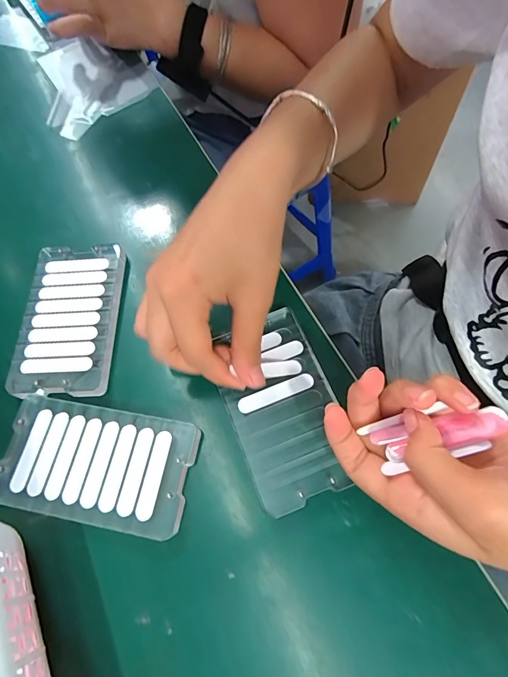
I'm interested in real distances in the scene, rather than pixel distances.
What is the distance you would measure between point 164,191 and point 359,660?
375 mm

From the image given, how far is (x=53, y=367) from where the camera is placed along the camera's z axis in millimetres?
265

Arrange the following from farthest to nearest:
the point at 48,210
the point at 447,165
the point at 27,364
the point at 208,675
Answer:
the point at 447,165 > the point at 48,210 > the point at 27,364 > the point at 208,675

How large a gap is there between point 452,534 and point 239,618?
127 mm

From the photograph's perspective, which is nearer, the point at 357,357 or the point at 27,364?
the point at 27,364

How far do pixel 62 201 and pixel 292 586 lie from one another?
35.6 centimetres

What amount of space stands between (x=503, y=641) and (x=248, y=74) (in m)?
0.535

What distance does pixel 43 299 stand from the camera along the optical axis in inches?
11.32

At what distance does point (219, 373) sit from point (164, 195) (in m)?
0.218

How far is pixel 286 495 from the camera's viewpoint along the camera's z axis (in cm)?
22.1

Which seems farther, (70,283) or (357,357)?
(357,357)

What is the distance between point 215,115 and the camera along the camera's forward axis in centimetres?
59.0

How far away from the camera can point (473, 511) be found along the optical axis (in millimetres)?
147

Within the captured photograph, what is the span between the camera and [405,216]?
1140 mm

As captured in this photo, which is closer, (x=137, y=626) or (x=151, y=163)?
(x=137, y=626)

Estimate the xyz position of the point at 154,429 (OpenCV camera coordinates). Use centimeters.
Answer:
(-6.4, 5.9, 24.3)

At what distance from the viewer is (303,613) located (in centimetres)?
20.6

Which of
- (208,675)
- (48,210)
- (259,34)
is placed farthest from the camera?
(259,34)

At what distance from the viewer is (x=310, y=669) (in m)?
0.195

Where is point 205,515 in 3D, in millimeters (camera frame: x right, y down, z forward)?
(-30, 107, 228)

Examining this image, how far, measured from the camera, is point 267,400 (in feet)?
0.799

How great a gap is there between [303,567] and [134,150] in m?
0.379

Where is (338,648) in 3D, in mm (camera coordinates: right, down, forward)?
(44, 163, 198)
